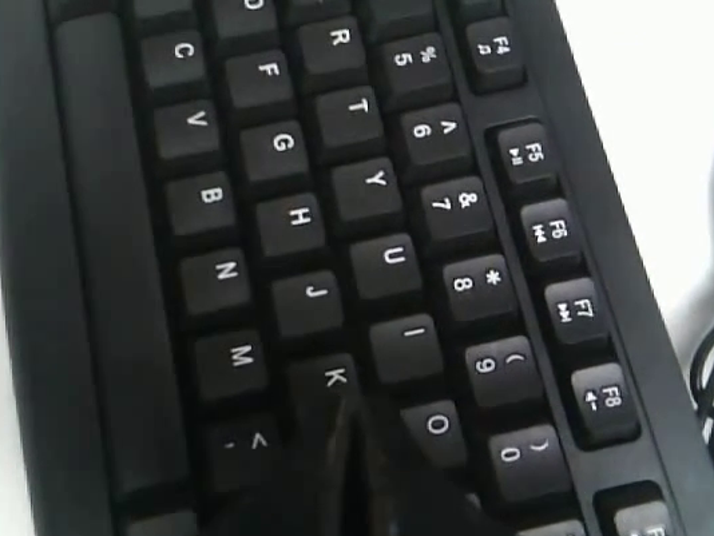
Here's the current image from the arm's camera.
Operator: What lateral correction lines the TCP up with the keyboard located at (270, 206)? Answer in centimeters. Round it. Answer in JSON. Positive means left.
Robot: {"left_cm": 2}
Operator: Along the approach direction, how far is the keyboard past the fingertips? Answer in centimeters. Round it. Answer in JSON.
Robot: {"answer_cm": 5}
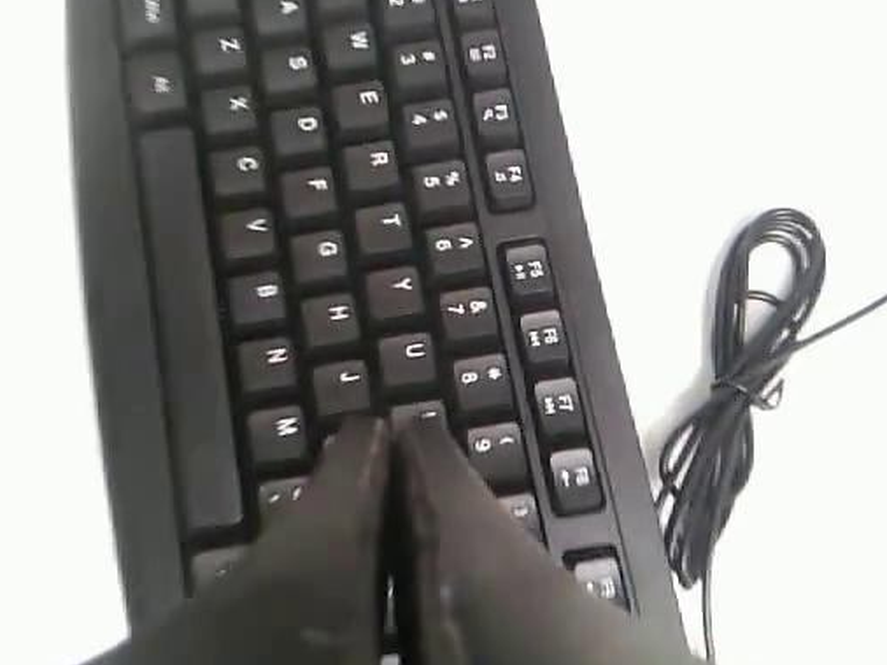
Operator: Along the approach direction, how far is the keyboard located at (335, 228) past the fingertips? Answer in centimeters. Round it. Answer in JSON.
Robot: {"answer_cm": 14}
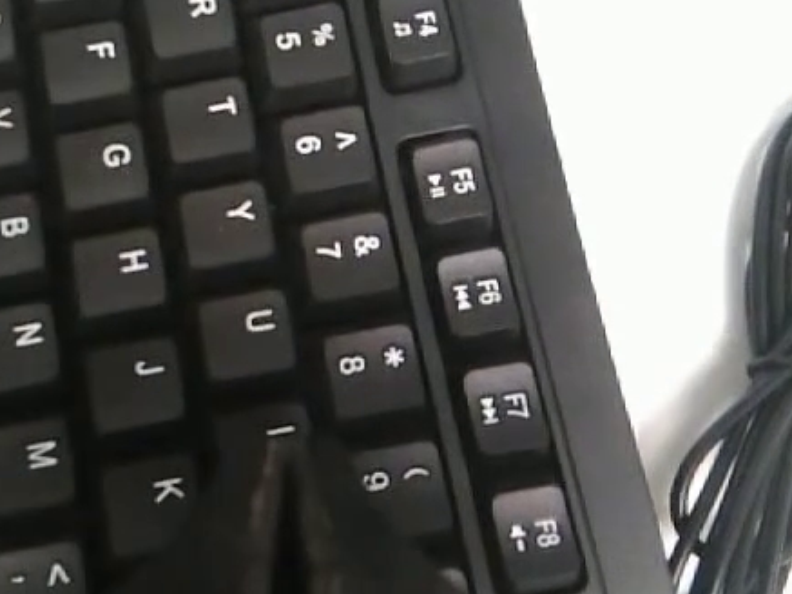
Operator: Along the approach direction, how far is the keyboard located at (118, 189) past the fingertips? Answer in centimeters. Round it. Answer in JSON.
Robot: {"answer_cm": 5}
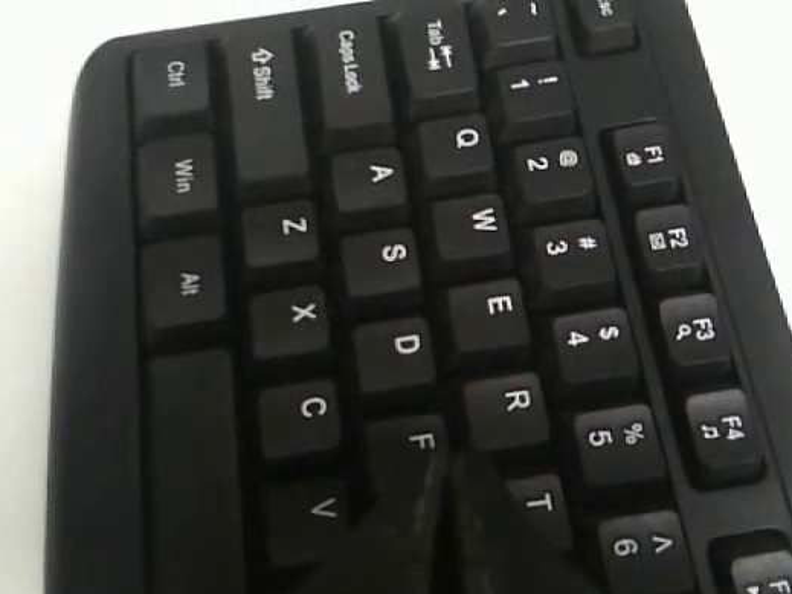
Operator: Along the approach direction, how far is the keyboard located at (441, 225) past the fingertips? Answer in centimeters. Round it. Answer in JSON.
Robot: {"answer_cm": 5}
